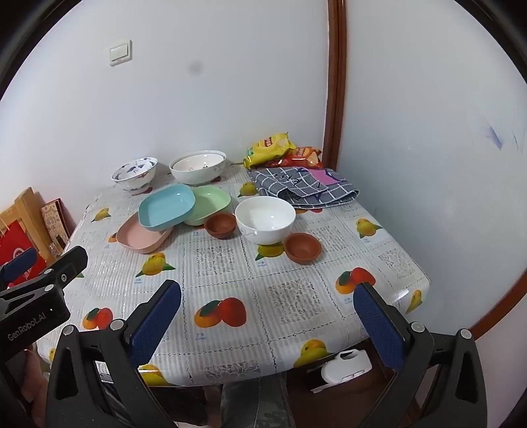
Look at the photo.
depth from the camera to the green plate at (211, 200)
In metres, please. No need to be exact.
I'd say 0.54 m.
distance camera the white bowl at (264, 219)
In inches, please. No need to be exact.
18 in, roughly.
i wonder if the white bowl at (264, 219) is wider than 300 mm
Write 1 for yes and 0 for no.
0
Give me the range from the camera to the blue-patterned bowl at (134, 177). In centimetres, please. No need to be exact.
Roughly 51 cm from the viewpoint.
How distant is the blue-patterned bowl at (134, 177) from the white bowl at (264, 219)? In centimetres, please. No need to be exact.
I get 43 cm.
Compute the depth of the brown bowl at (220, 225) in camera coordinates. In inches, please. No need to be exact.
It's roughly 18 in from the lens.
